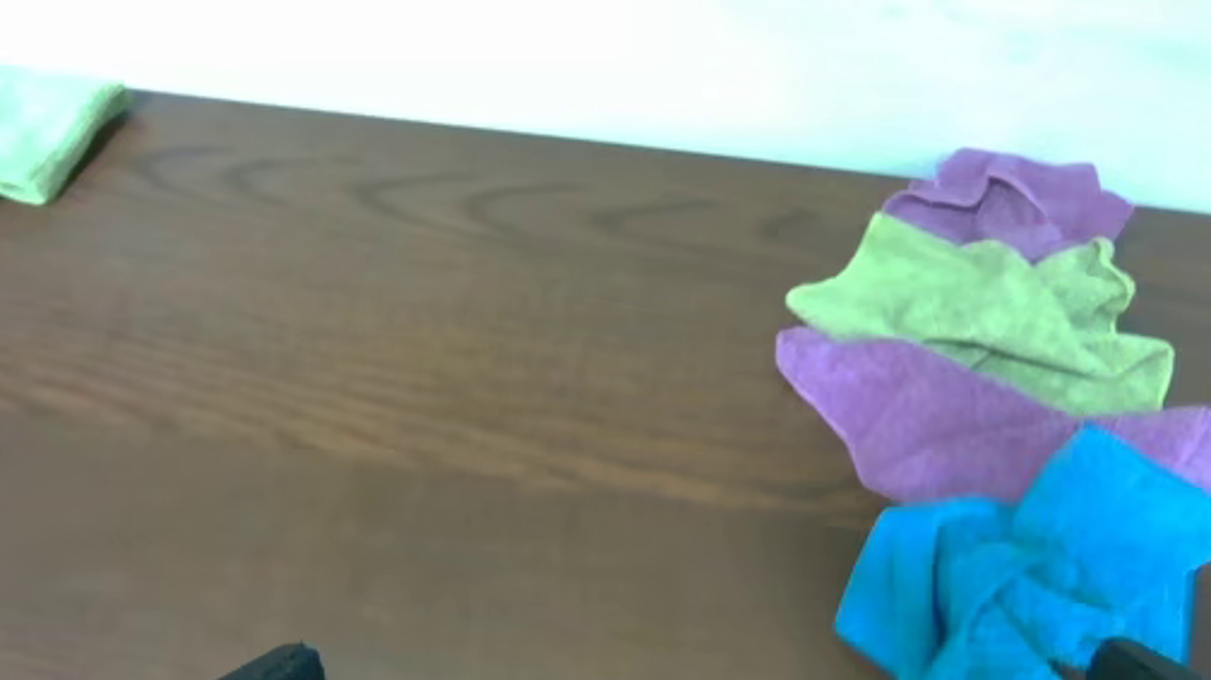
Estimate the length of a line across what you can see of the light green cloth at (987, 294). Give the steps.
Actual span: about 22.3 cm
Edge pixels: (856, 253), (1170, 351)
Span in the image = sqrt((1170 - 856)^2 + (351 - 253)^2) = 329 px
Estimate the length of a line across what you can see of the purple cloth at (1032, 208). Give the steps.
Actual span: about 16.5 cm
Edge pixels: (904, 192), (1125, 221)
Span in the image = sqrt((1125 - 904)^2 + (221 - 192)^2) = 223 px
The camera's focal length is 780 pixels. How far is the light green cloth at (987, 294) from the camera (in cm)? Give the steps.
Distance = focal length * actual span / span in the image = 780 * 22.3 / 329 = 52.9 cm
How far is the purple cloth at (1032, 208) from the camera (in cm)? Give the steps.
Distance = focal length * actual span / span in the image = 780 * 16.5 / 223 = 57.7 cm
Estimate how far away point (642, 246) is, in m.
0.608
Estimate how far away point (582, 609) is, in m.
0.432
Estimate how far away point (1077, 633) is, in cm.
39.3
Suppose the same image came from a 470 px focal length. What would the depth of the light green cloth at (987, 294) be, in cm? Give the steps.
Distance = focal length * actual span / span in the image = 470 * 22.3 / 329 = 31.9 cm
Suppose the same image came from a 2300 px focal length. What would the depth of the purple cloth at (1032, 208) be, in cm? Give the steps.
Distance = focal length * actual span / span in the image = 2300 * 16.5 / 223 = 170.2 cm
